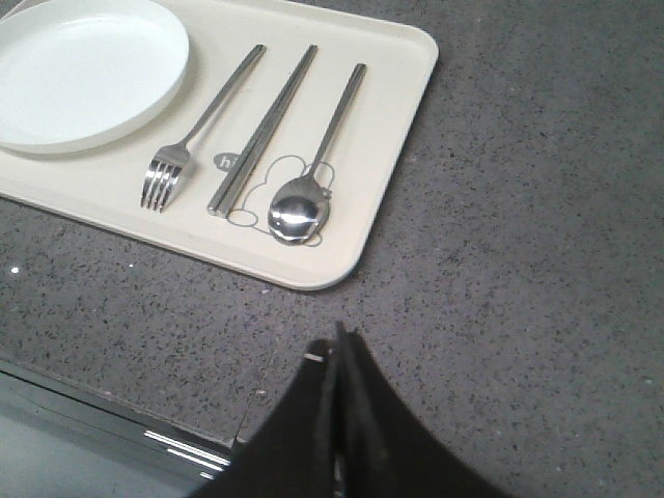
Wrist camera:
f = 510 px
Input: Which is farther out, pixel [624, 77] or pixel [610, 314]? Tell me briefly.
Output: Pixel [624, 77] is farther.
Input: Which is farther out, pixel [421, 259] or pixel [553, 131]? Tell me briefly.
Output: Pixel [553, 131] is farther.
Input: Camera-to-pixel [549, 83] range? Tell me briefly.
Output: Roughly 16.3 inches from the viewpoint.
Input: Depth estimate for pixel [508, 130], please. Tell me briefly.
Output: Depth: 15.2 inches.
Input: Estimate depth: pixel [334, 79]. Tell me briefly.
Output: Approximately 16.7 inches.
Input: Measure pixel [610, 314] to pixel [549, 83], straight line. Tell me briefly.
Output: Around 8.0 inches, point to point.
Input: distance from pixel [624, 77] to pixel [421, 259]? Tell me briefly.
Output: It comes to 9.7 inches.
